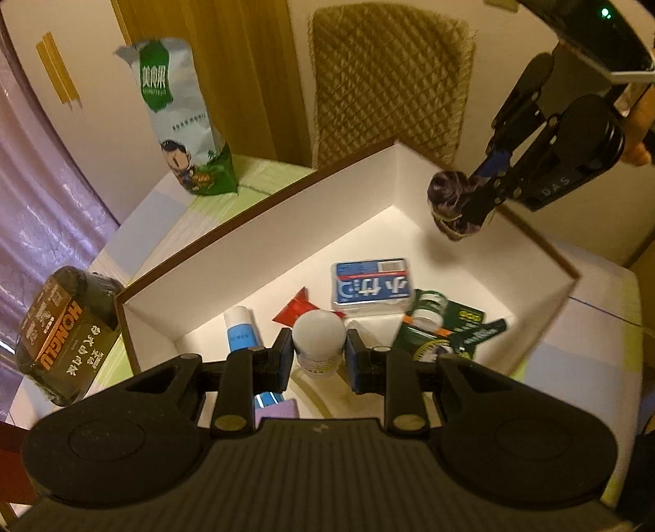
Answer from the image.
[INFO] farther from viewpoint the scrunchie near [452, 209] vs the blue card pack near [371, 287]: The blue card pack.
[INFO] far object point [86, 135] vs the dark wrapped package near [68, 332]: Point [86, 135].
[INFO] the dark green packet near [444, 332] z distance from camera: 298 millimetres.
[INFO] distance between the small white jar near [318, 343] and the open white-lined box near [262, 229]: 179 millimetres.
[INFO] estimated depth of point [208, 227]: 427 millimetres.
